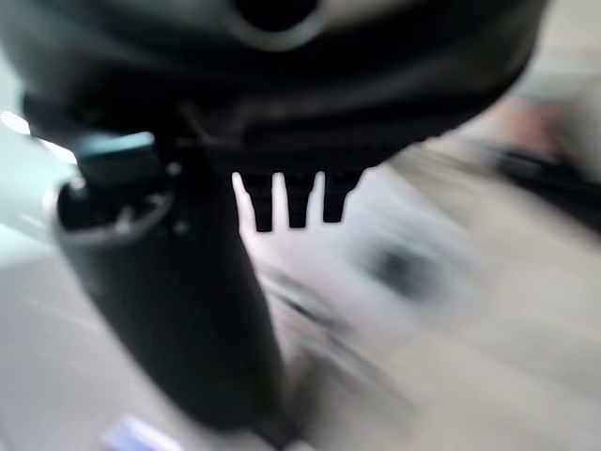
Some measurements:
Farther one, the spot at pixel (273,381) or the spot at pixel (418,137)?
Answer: The spot at pixel (273,381) sits farther back.
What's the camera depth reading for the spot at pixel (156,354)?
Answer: Roughly 68 millimeters.
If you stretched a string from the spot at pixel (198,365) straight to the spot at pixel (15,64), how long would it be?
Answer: roughly 67 millimeters
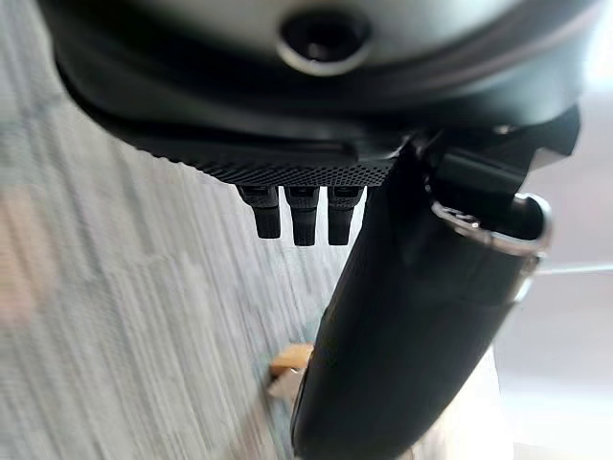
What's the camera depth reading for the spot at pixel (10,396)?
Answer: Roughly 414 millimeters.
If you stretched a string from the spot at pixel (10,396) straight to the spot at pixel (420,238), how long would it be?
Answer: roughly 635 millimeters
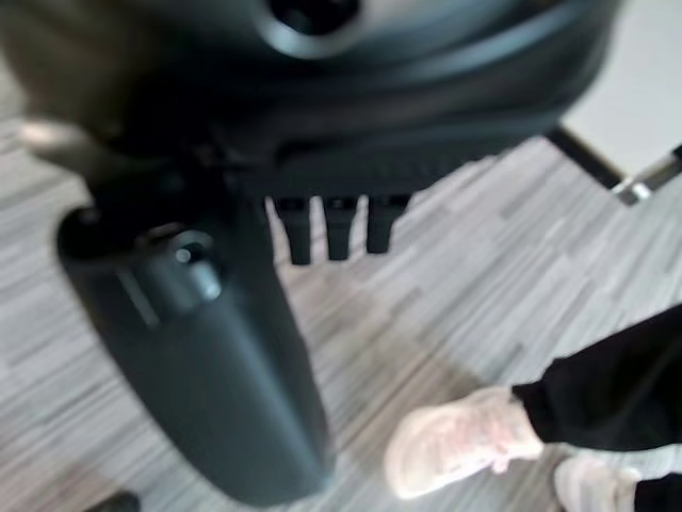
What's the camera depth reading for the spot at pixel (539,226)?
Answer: Roughly 898 millimeters.
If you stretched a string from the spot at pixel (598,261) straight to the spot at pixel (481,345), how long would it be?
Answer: roughly 523 millimeters
